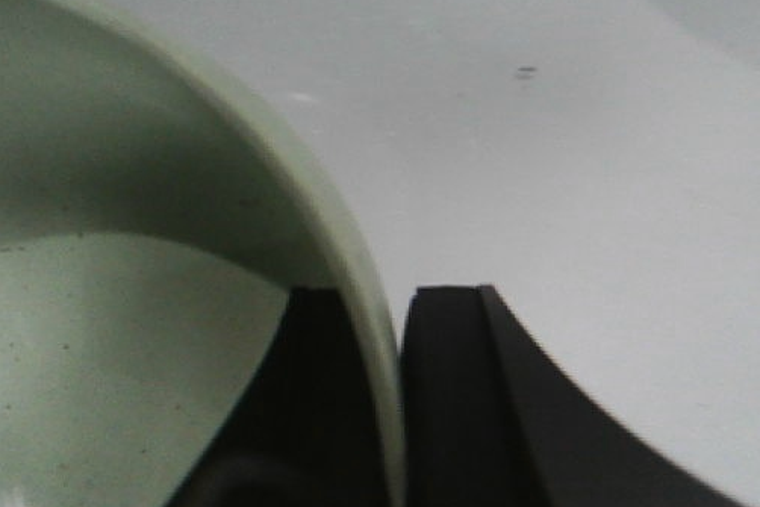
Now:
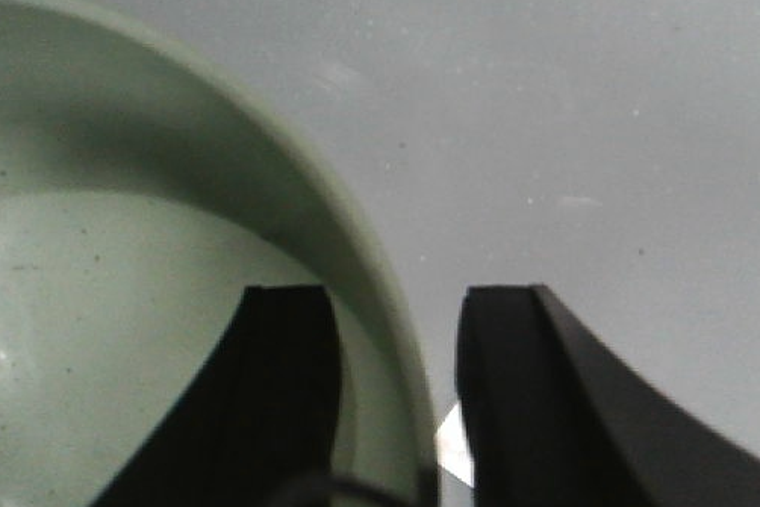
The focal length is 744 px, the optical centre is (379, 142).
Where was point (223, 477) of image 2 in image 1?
on the gripper
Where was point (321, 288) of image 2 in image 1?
on the gripper
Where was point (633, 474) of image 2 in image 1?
on the gripper
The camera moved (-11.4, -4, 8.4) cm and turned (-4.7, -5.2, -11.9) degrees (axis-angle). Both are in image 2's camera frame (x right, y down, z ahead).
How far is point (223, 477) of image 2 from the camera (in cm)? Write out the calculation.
Same point in image 1: it moves with the camera, so can't triangulate
Depth by eye ≈ 7.5 cm
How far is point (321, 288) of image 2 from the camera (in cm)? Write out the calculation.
Same point in image 1: it moves with the camera, so can't triangulate
Depth by eye ≈ 10.8 cm
